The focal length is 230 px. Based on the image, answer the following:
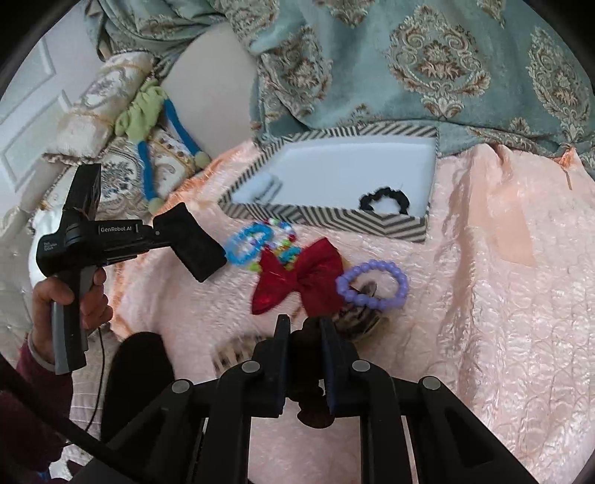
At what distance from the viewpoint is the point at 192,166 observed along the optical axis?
76.9 cm

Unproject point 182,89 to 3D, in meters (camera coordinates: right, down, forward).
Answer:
(-0.432, -0.649, 0.580)

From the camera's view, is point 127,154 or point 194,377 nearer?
point 194,377

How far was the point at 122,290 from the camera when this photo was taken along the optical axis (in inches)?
16.11

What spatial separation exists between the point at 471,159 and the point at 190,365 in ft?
1.46

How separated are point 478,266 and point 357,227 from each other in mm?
134

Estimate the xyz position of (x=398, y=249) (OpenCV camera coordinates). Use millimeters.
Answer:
(100, -15, 217)

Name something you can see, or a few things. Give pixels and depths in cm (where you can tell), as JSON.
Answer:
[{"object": "red bow", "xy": [298, 279], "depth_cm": 21.7}, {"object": "black scrunchie", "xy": [385, 199], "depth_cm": 26.1}, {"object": "dark scrunchie", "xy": [309, 395], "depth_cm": 9.4}, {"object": "blue bead bracelet", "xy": [245, 246]}, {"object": "pink blanket", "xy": [502, 298]}, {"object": "purple bead bracelet", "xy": [372, 285]}]

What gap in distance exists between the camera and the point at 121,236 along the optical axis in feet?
0.57

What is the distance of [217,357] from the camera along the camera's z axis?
0.685 ft

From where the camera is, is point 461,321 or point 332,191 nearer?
point 461,321

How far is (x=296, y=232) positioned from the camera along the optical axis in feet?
0.96

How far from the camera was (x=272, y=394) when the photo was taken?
6.6cm

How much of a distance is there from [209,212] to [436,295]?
374 mm

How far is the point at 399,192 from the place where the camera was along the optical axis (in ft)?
0.79

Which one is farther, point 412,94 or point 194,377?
point 412,94

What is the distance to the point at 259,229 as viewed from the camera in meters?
0.31

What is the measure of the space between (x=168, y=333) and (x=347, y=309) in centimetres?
24.0
